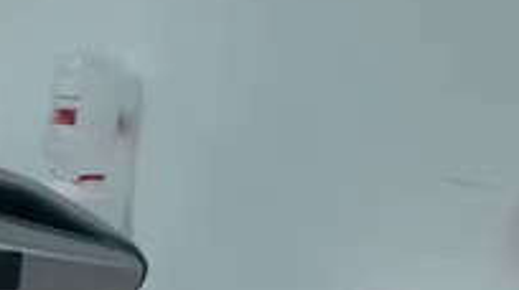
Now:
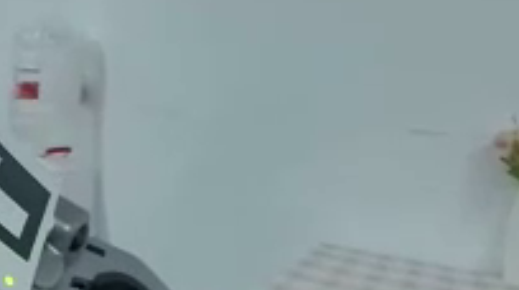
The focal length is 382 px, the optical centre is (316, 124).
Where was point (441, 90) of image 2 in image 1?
[485, 140]
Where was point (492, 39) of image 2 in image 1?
out of view
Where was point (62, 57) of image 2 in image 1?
[101, 85]
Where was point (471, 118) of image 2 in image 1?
[516, 171]
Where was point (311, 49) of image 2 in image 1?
[353, 93]
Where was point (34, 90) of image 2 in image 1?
[72, 116]
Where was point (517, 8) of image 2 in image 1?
out of view
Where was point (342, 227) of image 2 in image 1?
[376, 277]
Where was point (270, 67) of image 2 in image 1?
[310, 109]
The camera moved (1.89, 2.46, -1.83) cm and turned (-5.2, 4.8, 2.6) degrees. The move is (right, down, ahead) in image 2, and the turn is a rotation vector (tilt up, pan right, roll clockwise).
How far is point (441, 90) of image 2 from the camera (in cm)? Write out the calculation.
Match in image 1: (485, 140)
Lens distortion: too large to triangulate
Estimated depth ~ 84.4 cm
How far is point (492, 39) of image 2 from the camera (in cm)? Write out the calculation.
Match in image 1: out of view, so can't triangulate
Estimated depth ~ 80.1 cm
